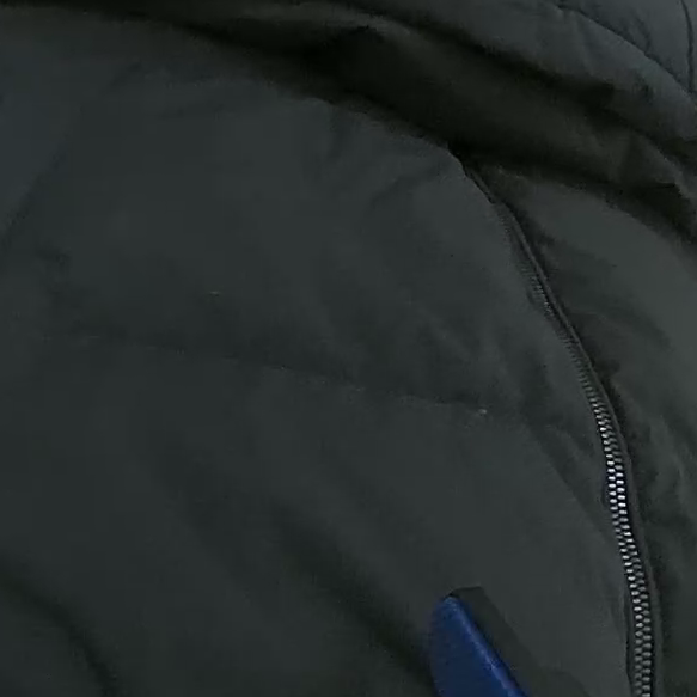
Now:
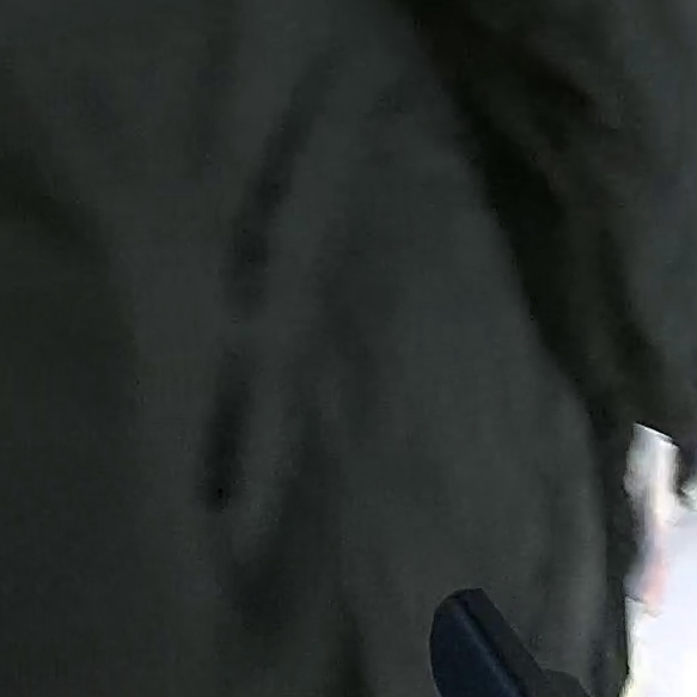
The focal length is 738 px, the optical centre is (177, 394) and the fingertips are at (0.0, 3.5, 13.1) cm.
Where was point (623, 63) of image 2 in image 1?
out of view
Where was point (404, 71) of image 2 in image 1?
[136, 57]
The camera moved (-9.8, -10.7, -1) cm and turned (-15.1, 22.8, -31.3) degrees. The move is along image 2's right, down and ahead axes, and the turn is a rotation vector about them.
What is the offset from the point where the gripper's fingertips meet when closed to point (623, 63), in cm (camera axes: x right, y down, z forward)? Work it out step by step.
Match in image 1: out of view, so can't triangulate
Depth by eye ≈ 22.9 cm
Right of the camera ≈ 17.5 cm
Down from the camera ≈ -13.0 cm
From the fingertips = (right, down, depth) − fingertips = (17.5, -13.0, 22.9) − (0.0, 3.5, 13.1) = (17.5, -16.5, 9.8) cm
Would the fingertips close on that exact spot? no
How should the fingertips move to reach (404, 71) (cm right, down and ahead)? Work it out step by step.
Match in image 1: (136, 57)
Lens distortion: large, but it mostly cancels out here
Corrected for the turn = (136, 57) rotated by (15.1, -22.8, 31.3) degrees = (97, -291)
Disparity in y = -291 − 71 = -362 px
Pixels from centre = -291 − 394 = -685 px
Depth = (focal length × move down − pixels from centre × move ahead) / disparity = (738 × (-10.7) − (-685) × (-1)) / (-362) = (-7896.6 − 685) / (-362) = -8581.6 / (-362) = 23.7 cm
Right of the camera ≈ 8.1 cm
Down from the camera ≈ -11.6 cm
From the fingertips = (right, down, depth) − fingertips = (8.1, -11.6, 23.7) − (0.0, 3.5, 13.1) = (8.1, -15.1, 10.6) cm
Would the fingertips close on that exact spot? no
